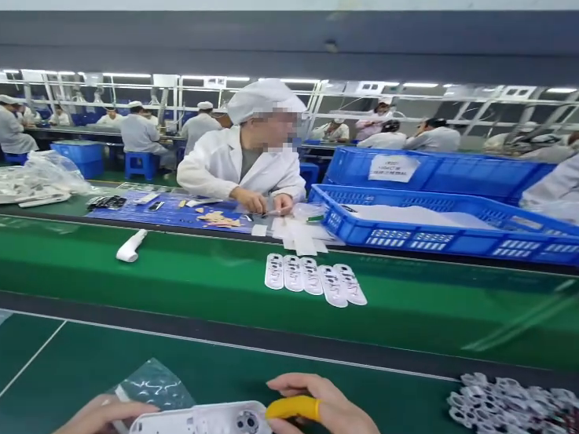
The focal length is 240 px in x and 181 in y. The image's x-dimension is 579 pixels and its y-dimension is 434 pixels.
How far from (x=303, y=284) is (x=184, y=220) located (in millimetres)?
387

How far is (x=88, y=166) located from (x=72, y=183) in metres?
2.269

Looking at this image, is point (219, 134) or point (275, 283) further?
point (219, 134)

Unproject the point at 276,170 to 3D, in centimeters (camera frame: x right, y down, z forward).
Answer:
(-6.0, -24.8, 102.9)

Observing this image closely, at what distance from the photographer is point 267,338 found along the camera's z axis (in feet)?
1.147

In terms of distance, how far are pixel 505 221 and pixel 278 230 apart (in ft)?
2.555

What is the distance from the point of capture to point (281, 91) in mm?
786

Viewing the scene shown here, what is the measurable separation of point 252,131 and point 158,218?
503 mm

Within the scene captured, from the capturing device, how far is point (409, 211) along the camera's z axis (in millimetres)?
1090

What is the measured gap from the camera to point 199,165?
0.815 meters

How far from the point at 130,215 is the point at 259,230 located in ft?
1.265

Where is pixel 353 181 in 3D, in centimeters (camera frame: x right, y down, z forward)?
(38.0, -30.7, 186.7)

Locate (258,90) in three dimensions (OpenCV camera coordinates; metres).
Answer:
(-0.096, -0.501, 0.767)

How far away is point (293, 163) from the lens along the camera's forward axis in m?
1.063

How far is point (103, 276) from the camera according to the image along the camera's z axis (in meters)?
0.360

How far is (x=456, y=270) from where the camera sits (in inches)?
31.99

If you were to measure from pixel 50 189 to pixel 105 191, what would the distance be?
7.73 inches

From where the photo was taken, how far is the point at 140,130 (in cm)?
251.8

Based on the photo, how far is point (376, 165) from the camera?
6.115ft
